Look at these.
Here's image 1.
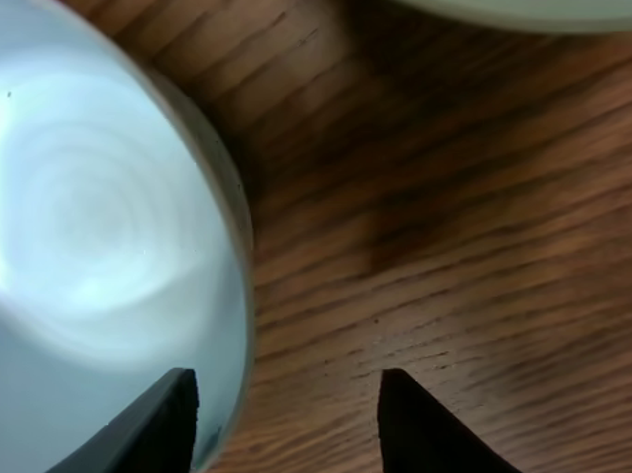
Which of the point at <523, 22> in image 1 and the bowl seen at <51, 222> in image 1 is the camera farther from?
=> From the camera's viewpoint, the farther of the point at <523, 22> in image 1 and the bowl seen at <51, 222> in image 1 is the bowl seen at <51, 222> in image 1.
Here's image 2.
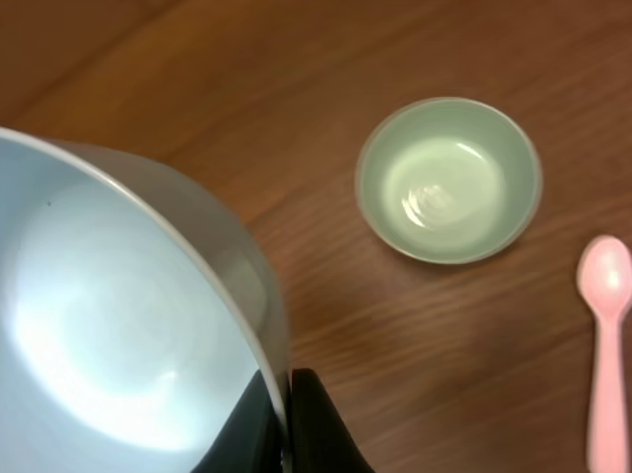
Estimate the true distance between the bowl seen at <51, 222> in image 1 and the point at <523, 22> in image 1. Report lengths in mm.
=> distance from the bowl seen at <51, 222> in image 1 to the point at <523, 22> in image 1 is roughly 131 mm
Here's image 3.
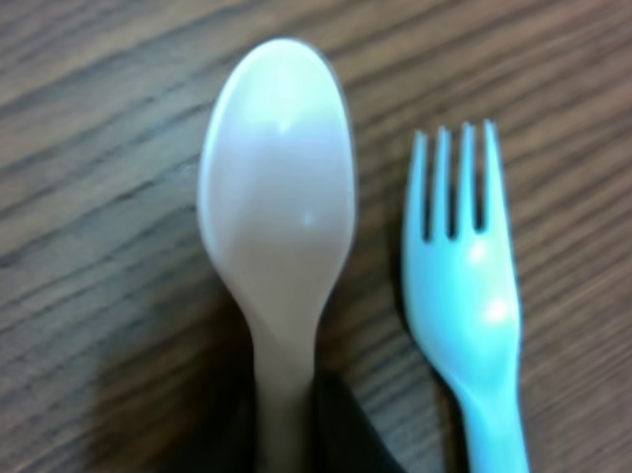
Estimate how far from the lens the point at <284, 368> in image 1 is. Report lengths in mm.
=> The depth of the point at <284, 368> in image 1 is 136 mm.
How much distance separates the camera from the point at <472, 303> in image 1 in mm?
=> Along the camera's viewing axis, the point at <472, 303> in image 1 is 122 mm out.
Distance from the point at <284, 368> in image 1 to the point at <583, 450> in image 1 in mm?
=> The point at <284, 368> in image 1 lies at a distance from the point at <583, 450> in image 1 of about 89 mm.
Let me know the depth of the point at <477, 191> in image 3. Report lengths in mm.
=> The camera is separated from the point at <477, 191> in image 3 by 105 mm.
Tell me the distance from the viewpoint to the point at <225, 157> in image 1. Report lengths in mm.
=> The depth of the point at <225, 157> in image 1 is 109 mm.
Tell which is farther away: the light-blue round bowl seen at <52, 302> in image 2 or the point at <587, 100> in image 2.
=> In terms of distance to the camera, between the light-blue round bowl seen at <52, 302> in image 2 and the point at <587, 100> in image 2 the larger belongs to the point at <587, 100> in image 2.
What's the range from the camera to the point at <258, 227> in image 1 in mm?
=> Looking through the camera, the point at <258, 227> in image 1 is about 122 mm away.
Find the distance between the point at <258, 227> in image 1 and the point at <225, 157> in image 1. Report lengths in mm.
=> The distance of the point at <258, 227> in image 1 from the point at <225, 157> in image 1 is about 22 mm.
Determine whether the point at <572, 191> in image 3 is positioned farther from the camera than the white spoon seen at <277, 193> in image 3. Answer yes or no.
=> Yes.
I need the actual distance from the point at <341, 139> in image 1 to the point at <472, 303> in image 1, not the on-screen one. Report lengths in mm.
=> The point at <472, 303> in image 1 lies at a distance from the point at <341, 139> in image 1 of about 56 mm.
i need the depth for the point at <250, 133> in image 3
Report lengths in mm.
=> The point at <250, 133> in image 3 appears at a camera distance of 90 mm.
